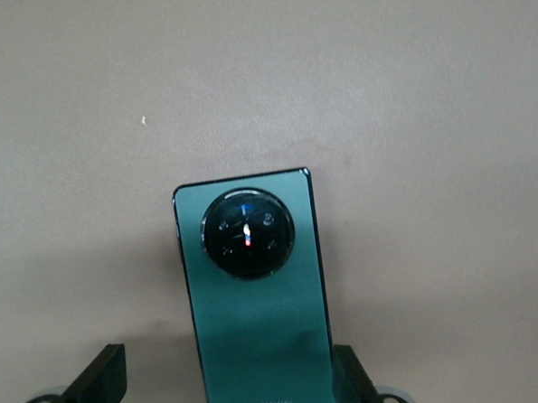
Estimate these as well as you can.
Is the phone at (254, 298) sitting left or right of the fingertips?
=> The phone at (254, 298)? right.
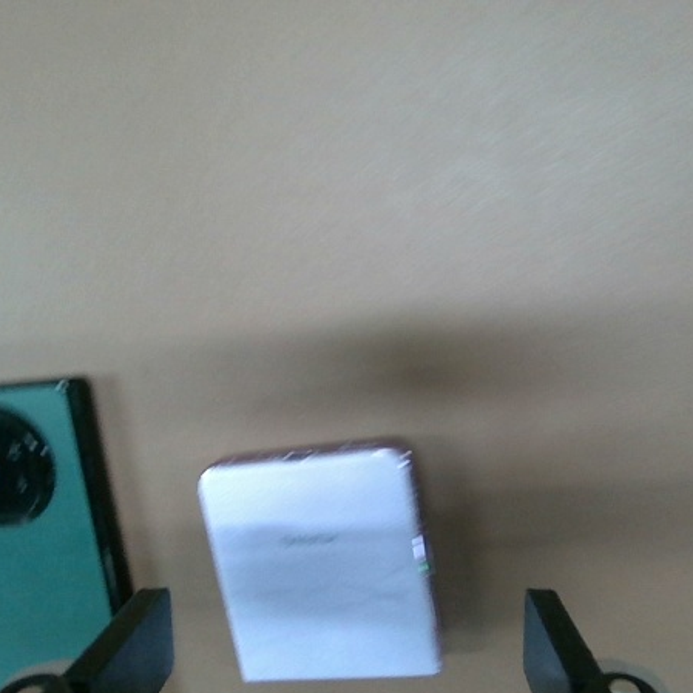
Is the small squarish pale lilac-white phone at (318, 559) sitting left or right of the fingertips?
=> The small squarish pale lilac-white phone at (318, 559)? left.
